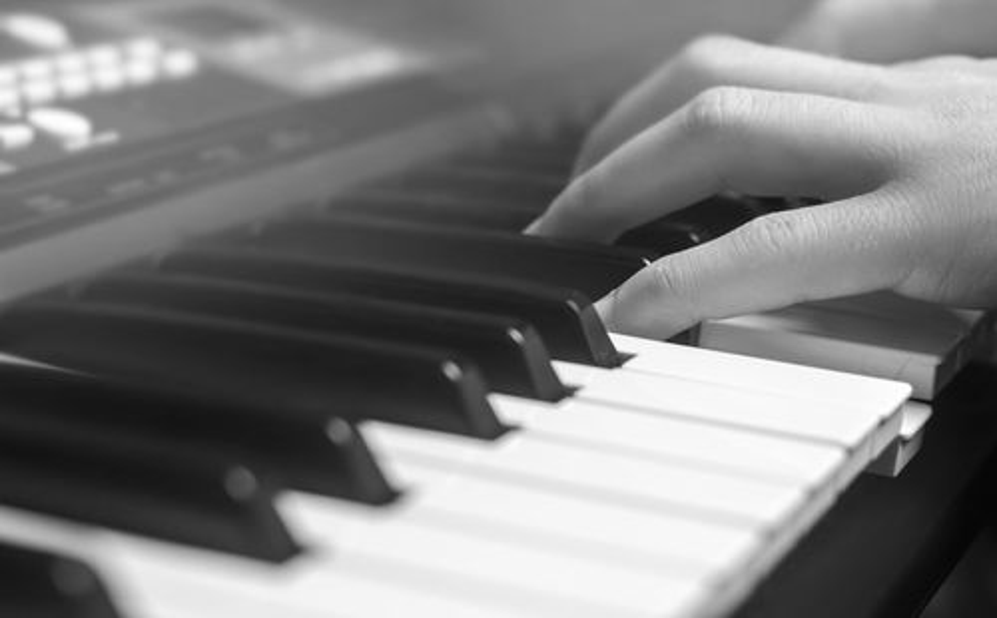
1. I'm trying to tell which is farther from the camera, the black key at [355, 319] or the white key at [605, 475].
The black key
